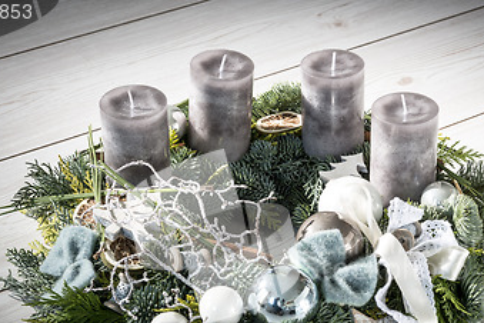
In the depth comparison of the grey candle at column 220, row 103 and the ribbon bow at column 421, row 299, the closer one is the ribbon bow.
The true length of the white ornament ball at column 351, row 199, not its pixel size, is five centimetres.
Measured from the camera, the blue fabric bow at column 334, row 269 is one hundred twelve centimetres away.
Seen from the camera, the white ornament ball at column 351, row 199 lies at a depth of one hundred eighteen centimetres.
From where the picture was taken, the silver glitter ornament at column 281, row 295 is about one hundred nine centimetres away.
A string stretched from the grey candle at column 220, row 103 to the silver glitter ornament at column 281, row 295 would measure twenty-seven centimetres.
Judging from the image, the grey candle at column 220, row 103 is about eleven centimetres long.
